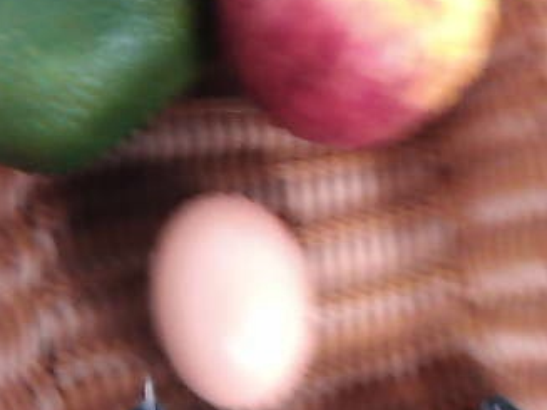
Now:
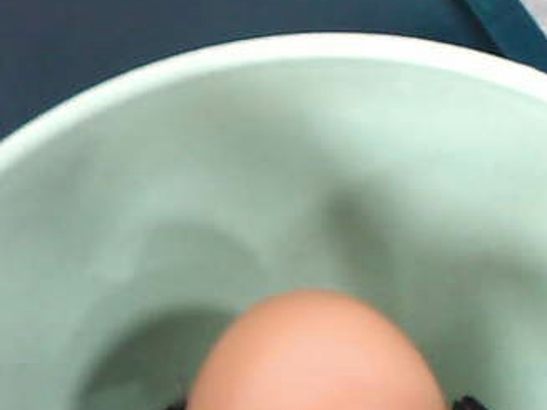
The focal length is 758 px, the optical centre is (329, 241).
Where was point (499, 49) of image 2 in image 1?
out of view
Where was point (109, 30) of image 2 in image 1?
out of view
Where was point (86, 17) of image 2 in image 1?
out of view
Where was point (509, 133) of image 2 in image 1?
out of view
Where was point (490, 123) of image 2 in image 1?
out of view
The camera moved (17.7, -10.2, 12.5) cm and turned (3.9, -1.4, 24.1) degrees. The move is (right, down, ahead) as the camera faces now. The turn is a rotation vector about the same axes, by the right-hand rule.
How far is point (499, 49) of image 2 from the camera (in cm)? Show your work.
Match in image 1: out of view, so can't triangulate
Depth ≈ 15.8 cm
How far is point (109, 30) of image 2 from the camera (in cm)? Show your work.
Match in image 1: out of view, so can't triangulate
Depth ≈ 15.8 cm
